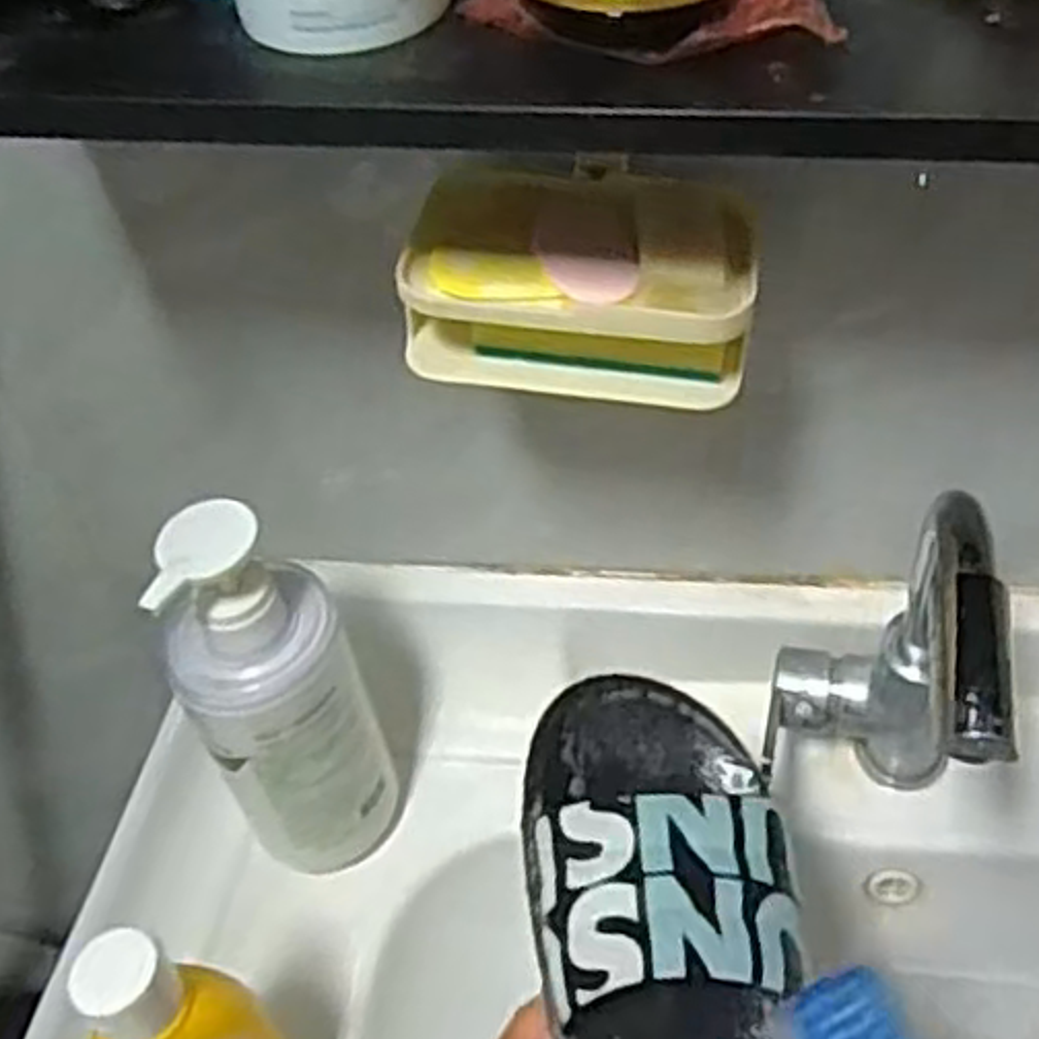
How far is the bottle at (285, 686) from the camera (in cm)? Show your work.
Opposite edges: (198, 502), (339, 870)
Physical size: about 18.8 cm
Apparent size = sqrt((339 - 198)^2 + (870 - 502)^2) = 394 px
Focal length: about 1230 px
Depth = focal length * physical size / apparent size = 1230 * 18.8 / 394 = 58.7 cm
